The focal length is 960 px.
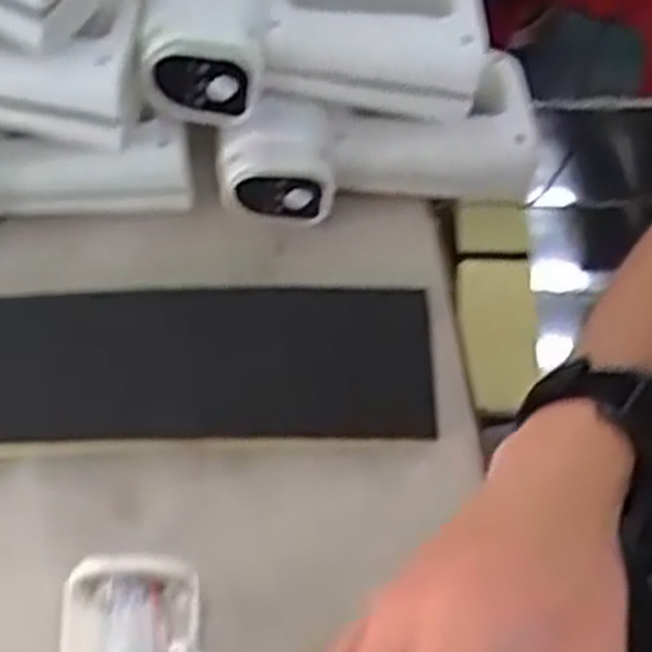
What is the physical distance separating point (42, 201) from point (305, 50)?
0.180 meters

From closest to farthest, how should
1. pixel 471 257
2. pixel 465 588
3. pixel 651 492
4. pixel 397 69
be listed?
pixel 465 588 → pixel 651 492 → pixel 397 69 → pixel 471 257

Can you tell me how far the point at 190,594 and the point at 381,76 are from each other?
0.290 m

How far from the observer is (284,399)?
598 millimetres

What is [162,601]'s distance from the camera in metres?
0.451

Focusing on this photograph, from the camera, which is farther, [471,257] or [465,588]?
[471,257]

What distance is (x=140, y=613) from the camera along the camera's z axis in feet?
1.468

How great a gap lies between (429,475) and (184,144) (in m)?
0.232

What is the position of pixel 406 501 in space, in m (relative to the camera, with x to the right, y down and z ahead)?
(0.042, 0.092, 0.501)

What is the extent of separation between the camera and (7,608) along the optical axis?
471mm

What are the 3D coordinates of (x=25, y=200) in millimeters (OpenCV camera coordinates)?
(-176, -74, 563)

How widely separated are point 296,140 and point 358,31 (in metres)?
0.069

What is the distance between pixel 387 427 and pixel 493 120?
201 mm

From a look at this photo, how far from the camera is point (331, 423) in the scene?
0.612 metres

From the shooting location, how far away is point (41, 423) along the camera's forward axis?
0.568 meters

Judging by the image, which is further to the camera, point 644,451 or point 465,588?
point 644,451

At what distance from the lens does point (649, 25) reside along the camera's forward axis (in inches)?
42.71

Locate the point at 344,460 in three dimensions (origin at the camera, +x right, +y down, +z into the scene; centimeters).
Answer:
(0.9, 7.1, 50.5)

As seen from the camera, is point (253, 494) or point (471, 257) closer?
point (253, 494)

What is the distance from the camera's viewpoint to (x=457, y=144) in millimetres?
561

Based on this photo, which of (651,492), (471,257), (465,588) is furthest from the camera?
(471,257)

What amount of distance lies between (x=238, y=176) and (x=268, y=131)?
0.099ft

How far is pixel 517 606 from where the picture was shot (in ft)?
0.995
